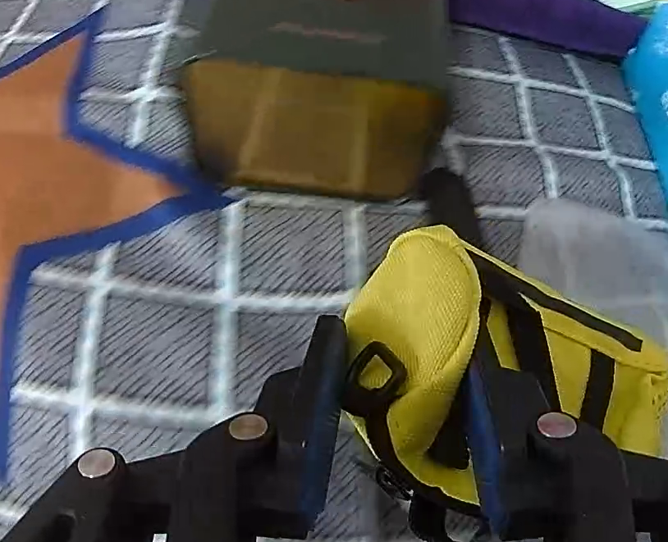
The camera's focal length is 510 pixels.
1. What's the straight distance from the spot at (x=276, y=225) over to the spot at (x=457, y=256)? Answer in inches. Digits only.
3.0
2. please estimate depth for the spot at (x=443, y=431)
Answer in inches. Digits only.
4.2
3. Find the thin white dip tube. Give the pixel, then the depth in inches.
No thin white dip tube in this image.
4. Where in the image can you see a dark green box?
(x=324, y=43)
